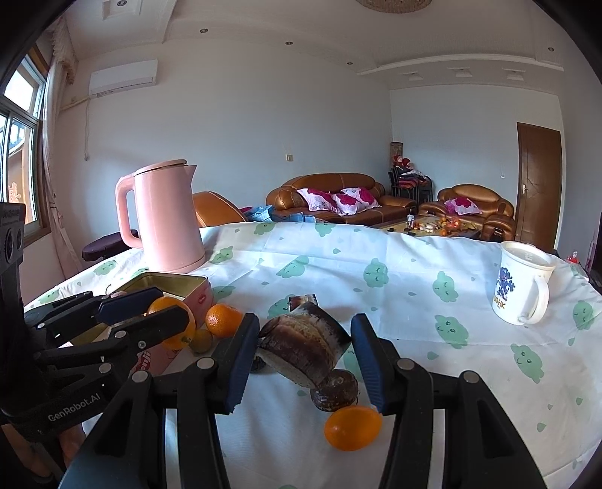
**Question:** Quick sanity check: point (335, 317) more than 10 centimetres out from the camera?
**Answer:** yes

**Question:** Quick sanity check: point (107, 289) more than 20 centimetres out from the camera?
**Answer:** yes

**Question:** Quick sanity check: point (481, 176) more than 600 centimetres out from the camera?
**Answer:** no

**Question:** Quick sanity check: point (210, 100) more than 80 centimetres out from the camera?
**Answer:** yes

